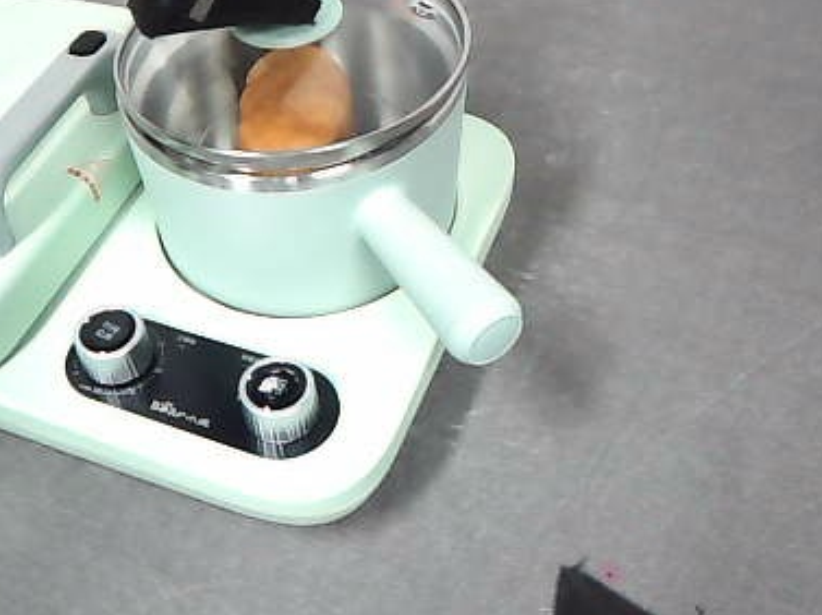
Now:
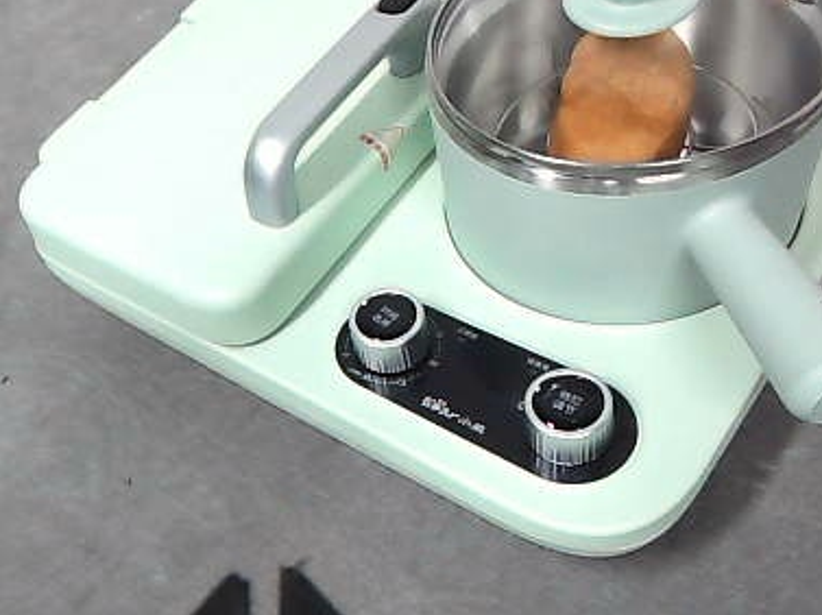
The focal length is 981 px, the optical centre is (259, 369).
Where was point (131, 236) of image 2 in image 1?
out of view
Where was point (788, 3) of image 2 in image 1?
[412, 20]
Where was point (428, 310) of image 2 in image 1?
[148, 323]
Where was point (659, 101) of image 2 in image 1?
[322, 110]
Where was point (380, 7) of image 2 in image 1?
[71, 50]
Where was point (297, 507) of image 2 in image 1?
[47, 529]
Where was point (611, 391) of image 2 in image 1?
[312, 371]
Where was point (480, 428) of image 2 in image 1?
[205, 422]
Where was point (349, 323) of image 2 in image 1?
[75, 343]
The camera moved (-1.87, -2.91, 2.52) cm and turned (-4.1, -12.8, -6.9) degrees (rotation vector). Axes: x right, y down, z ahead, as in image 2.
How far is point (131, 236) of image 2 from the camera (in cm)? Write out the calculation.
Same point in image 1: out of view, so can't triangulate
Depth by eye ~ 46.7 cm
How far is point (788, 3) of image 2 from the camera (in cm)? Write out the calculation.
Same point in image 1: (412, 20)
Lens distortion: small
Without the rotation = (412, 20) rotated by (4.1, 12.8, 6.9) degrees = (708, -52)
Parallax in x = 708 - 788 = -80 px
Pixels from centre = 708 - 259 = 449 px
Depth = (focal length * move right - pixels from centre * move ahead) / parallax = (981 * (-1.87) - 449 * 2.52) / (-80) = (-1834.47 - 1131.48) / (-80) = -2965.95 / (-80) = 37.1 cm
